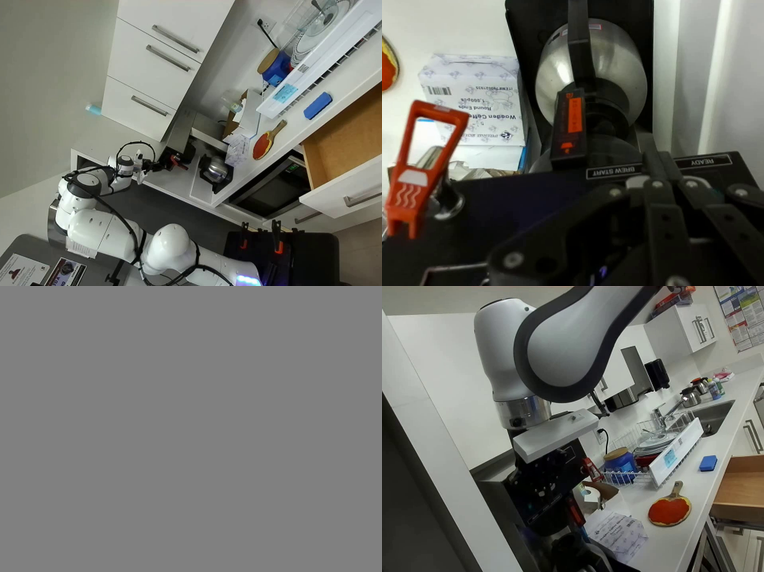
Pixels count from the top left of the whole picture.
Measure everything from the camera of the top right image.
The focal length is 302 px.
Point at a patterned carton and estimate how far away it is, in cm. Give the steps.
Position in the image: (475, 101)
Endpoints: (425, 98), (520, 101)
Size in pixels = sqrt((520 - 425)^2 + (101 - 98)^2) = 95 px
Actual size ≈ 14.6 cm
Distance = focal length * actual size / size in pixels = 302 * 14.6 / 95 = 46.4 cm
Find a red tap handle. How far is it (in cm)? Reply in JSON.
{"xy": [424, 163], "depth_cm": 14.8}
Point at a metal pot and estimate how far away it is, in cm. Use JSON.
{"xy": [611, 51], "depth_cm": 41.7}
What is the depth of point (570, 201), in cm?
18.1
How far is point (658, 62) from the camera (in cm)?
52.8
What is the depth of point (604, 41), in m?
0.419
